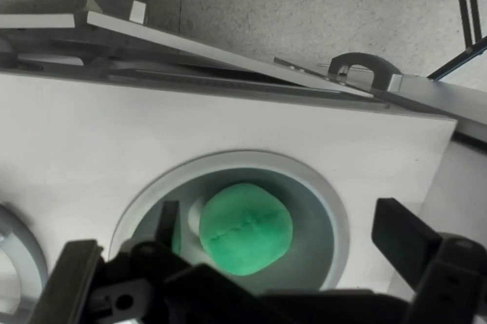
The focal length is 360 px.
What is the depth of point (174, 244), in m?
0.13
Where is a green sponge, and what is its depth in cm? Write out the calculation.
Pixel: (245, 229)
Edges: (208, 255), (281, 201)
Size in pixels = √((281 - 208)² + (255 - 201)²) = 91 px
Real size ≈ 5.6 cm
Depth = focal length · real size / size in pixels = 360 · 5.6 / 91 = 22.2 cm
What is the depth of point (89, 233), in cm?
21.7
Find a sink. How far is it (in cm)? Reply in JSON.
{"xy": [244, 159], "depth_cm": 20.8}
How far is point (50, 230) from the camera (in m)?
0.21
